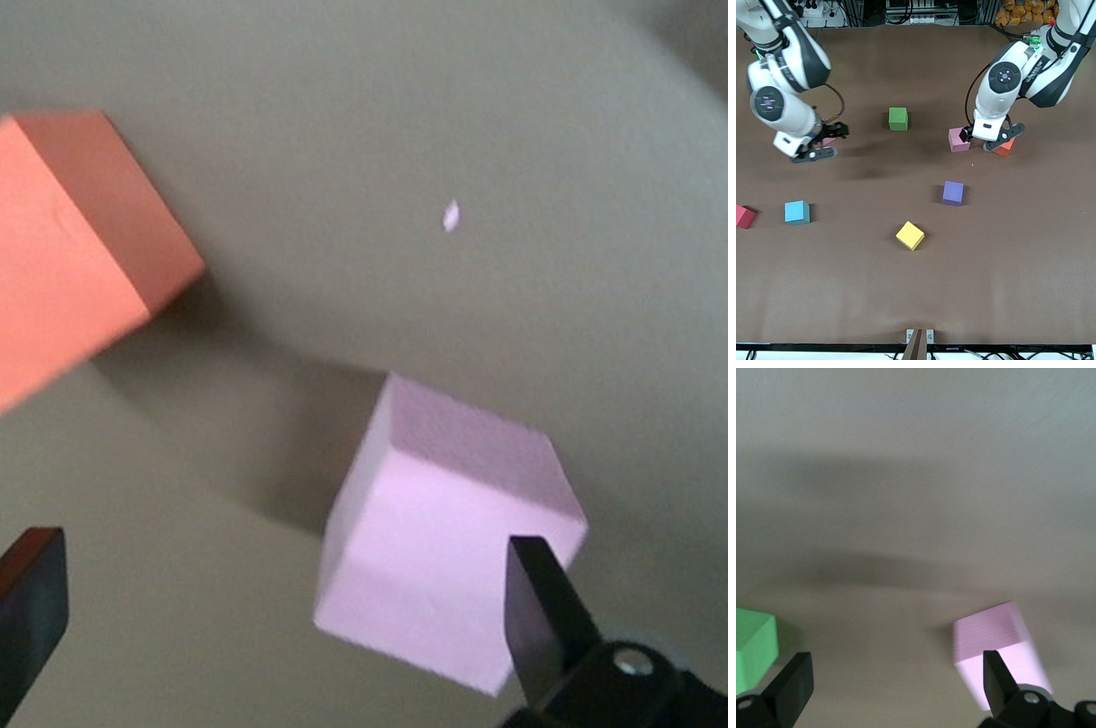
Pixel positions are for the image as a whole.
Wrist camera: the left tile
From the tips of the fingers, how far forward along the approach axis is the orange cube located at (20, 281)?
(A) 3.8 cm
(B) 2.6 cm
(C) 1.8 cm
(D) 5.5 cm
(A)
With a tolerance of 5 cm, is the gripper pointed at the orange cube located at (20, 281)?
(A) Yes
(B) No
(B)
